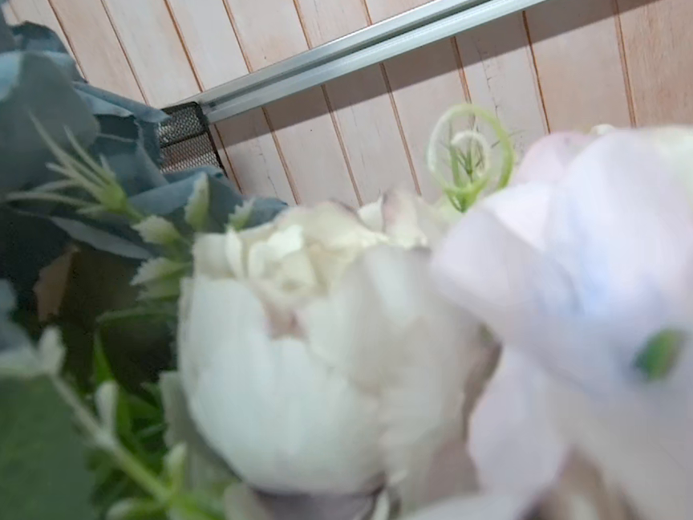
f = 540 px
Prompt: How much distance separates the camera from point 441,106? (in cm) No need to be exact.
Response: 52 centimetres from the camera.

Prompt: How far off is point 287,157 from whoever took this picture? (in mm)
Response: That's 608 millimetres.

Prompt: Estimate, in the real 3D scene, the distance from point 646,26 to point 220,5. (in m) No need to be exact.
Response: My estimate is 0.41 metres.

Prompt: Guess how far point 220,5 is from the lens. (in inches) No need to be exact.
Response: Roughly 23 inches.

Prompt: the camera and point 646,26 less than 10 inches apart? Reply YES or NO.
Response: NO.

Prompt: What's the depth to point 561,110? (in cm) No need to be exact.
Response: Approximately 48 centimetres.

